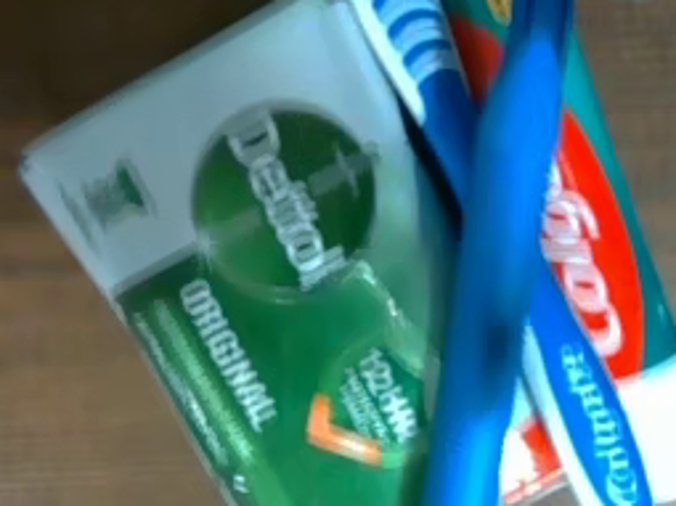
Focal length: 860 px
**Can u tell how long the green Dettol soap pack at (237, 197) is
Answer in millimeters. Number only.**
71

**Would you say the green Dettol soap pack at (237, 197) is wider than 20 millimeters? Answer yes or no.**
yes

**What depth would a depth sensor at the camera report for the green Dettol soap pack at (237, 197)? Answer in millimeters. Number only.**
124

